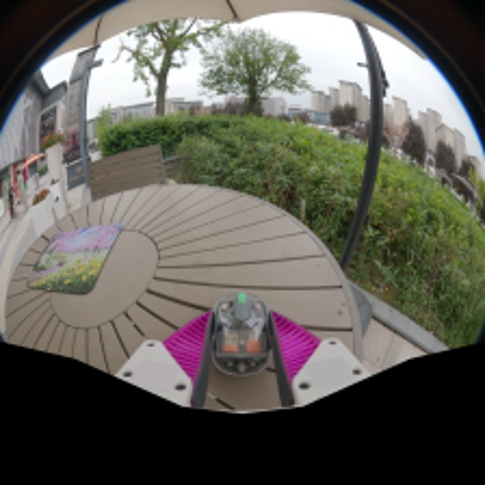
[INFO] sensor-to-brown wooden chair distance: 92.9 centimetres
